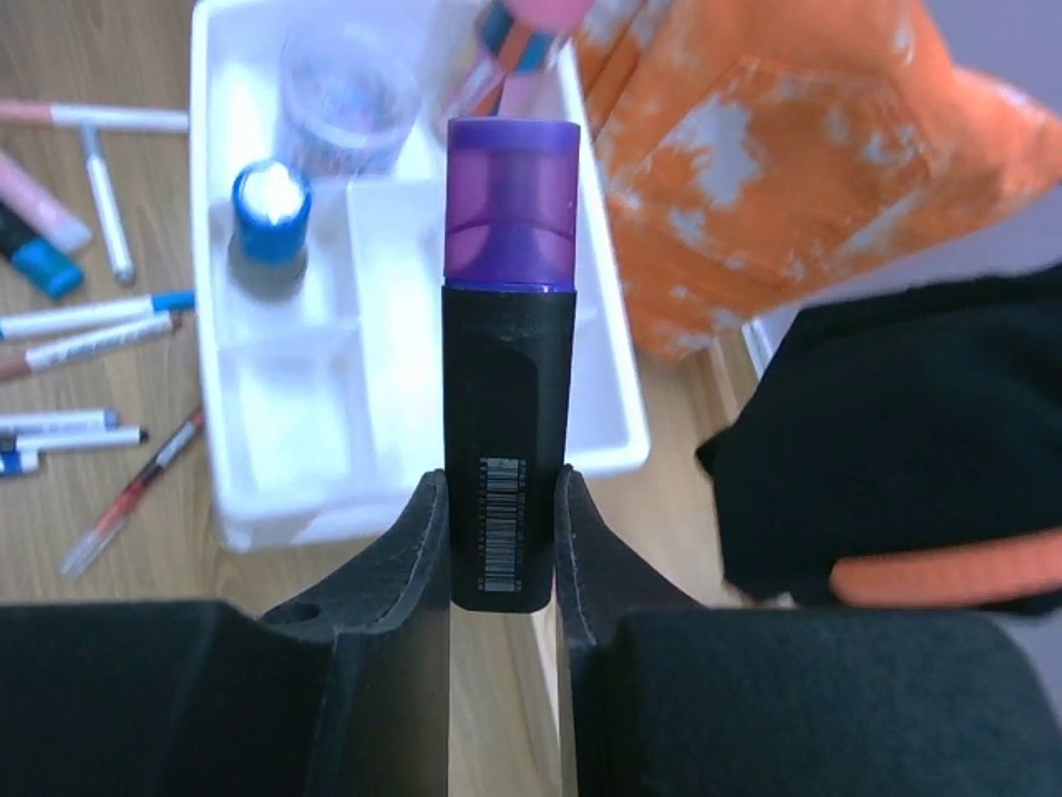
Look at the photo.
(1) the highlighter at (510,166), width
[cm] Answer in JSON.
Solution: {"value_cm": 2.6}
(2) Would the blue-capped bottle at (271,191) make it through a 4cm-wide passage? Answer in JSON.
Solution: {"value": true}
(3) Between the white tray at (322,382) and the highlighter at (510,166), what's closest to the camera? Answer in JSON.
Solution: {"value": "highlighter"}
